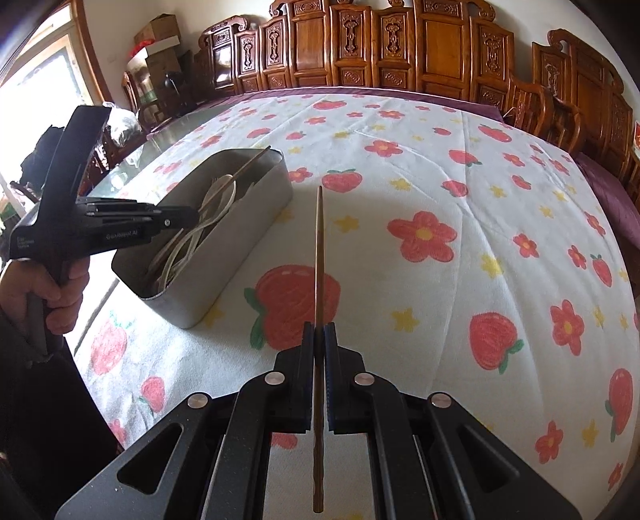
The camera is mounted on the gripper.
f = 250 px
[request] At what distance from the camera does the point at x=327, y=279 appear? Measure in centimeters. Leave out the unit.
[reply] 20.8
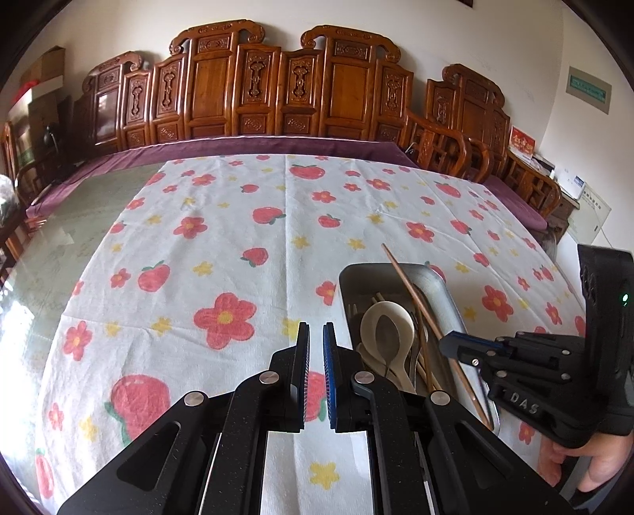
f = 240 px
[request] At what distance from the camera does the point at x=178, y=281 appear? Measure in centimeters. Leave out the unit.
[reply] 27.0
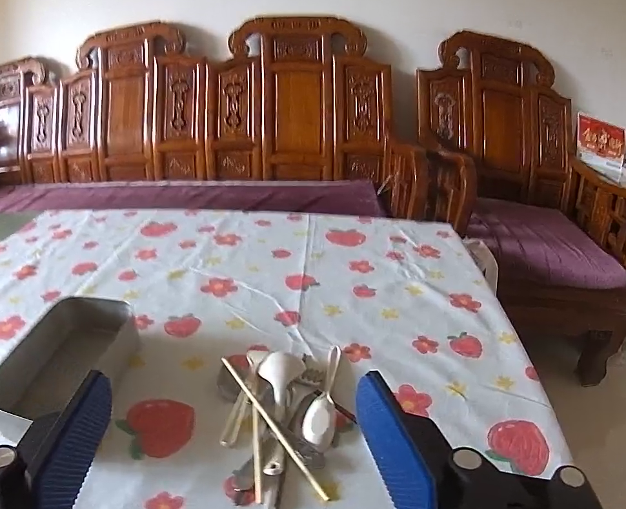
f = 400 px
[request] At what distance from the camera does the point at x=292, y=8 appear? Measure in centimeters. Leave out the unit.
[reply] 133.5
